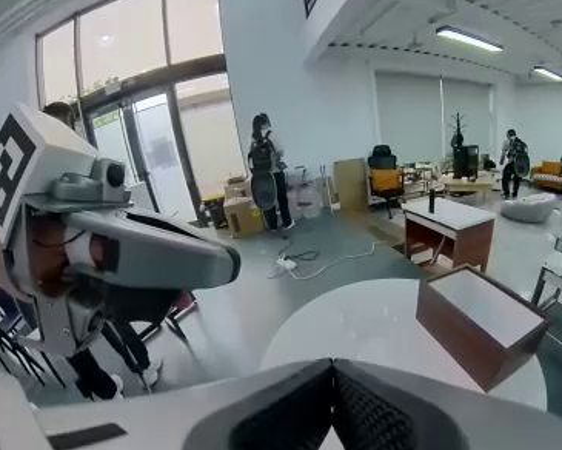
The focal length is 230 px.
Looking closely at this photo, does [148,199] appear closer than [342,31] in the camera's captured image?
Yes

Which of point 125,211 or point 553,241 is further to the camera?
point 553,241

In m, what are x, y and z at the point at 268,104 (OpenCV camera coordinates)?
(-0.252, -1.948, 3.645)

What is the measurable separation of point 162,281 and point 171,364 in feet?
5.55

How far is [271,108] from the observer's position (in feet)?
12.02

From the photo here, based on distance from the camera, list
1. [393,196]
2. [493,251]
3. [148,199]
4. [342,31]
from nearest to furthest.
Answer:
[148,199]
[493,251]
[342,31]
[393,196]

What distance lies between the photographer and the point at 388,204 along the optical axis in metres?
3.79

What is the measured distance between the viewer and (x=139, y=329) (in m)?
1.78

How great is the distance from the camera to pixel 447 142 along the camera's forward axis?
4.16 m

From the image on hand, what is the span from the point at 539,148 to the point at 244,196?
6.58 m

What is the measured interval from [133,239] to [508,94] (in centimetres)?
761.4

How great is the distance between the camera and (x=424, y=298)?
0.35 meters

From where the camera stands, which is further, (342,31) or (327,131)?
(327,131)

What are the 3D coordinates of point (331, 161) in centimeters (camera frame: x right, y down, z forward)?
(85.0, -112.4, 392.7)

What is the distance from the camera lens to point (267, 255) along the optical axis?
2.64m

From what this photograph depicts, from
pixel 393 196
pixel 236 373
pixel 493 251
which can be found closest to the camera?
pixel 236 373

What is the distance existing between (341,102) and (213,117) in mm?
2170

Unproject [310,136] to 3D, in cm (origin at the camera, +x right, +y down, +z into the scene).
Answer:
(45.2, -149.5, 381.4)

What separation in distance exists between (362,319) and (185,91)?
14.619 feet

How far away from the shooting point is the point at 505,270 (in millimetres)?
1612

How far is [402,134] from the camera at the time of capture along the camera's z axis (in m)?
4.04

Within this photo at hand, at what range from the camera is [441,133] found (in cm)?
409.5

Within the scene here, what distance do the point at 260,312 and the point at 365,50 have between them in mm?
4475
